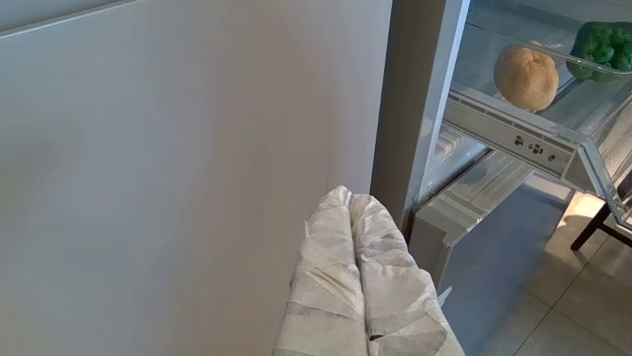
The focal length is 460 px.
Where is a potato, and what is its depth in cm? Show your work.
Location: (526, 77)
Edge pixels: (494, 68), (556, 88)
Apparent size = sqrt((556 - 494)^2 + (88 - 68)^2) = 65 px
Real size: about 8.1 cm
Distance from the camera = focal length * real size / apparent size = 460 * 8.1 / 65 = 57.3 cm
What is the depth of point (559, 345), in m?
1.30
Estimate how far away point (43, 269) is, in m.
0.26
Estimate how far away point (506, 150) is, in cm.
49.6
